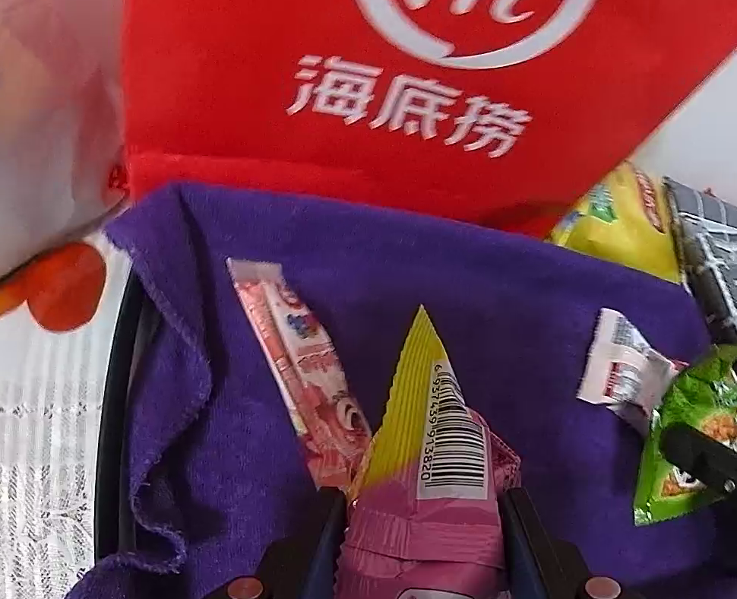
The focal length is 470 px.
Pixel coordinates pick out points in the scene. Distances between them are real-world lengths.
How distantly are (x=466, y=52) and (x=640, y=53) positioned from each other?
72mm

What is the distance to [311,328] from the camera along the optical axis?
17.0 cm

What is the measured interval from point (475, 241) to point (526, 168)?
45mm

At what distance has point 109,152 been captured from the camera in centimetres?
20.1

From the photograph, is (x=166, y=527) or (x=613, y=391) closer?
(x=166, y=527)

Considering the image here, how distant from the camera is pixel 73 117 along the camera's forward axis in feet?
0.539

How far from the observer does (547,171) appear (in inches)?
8.07

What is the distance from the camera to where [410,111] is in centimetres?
17.6

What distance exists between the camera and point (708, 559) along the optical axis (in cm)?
18.8

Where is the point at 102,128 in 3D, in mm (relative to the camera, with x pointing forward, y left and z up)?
(191, 129, 88)

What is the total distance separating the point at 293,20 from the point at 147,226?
0.304ft

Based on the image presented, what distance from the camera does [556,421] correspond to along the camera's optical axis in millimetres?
214

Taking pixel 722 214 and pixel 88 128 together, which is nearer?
pixel 88 128

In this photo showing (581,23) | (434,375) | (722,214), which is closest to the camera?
(434,375)

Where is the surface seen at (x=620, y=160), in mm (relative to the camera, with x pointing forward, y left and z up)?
(199, -119, 73)

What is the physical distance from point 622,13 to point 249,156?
0.158 metres

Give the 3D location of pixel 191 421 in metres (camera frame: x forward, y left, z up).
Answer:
(0.157, 0.065, -0.042)

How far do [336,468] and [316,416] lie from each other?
2.0cm

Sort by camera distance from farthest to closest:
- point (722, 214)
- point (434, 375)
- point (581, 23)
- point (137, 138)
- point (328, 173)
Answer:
point (722, 214), point (328, 173), point (137, 138), point (581, 23), point (434, 375)

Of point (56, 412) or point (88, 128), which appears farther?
point (88, 128)

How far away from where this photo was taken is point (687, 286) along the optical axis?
29.5 cm

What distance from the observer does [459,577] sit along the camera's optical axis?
8.6 cm

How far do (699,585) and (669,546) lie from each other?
1.25 inches
